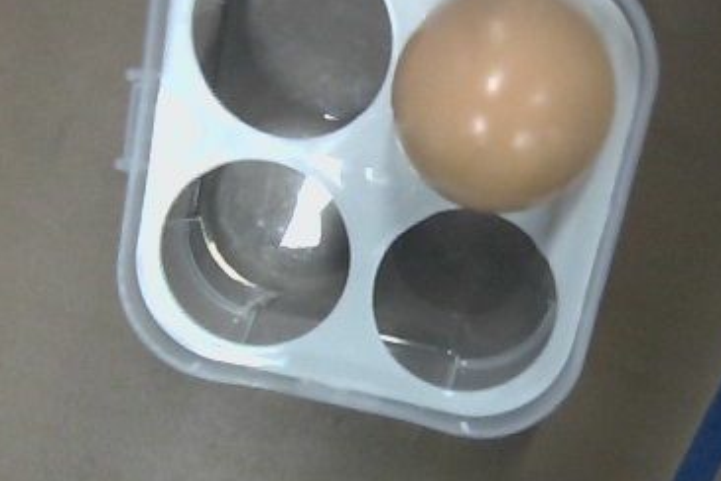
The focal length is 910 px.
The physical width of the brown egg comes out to 4.1 cm.
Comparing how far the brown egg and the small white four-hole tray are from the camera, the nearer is the brown egg.
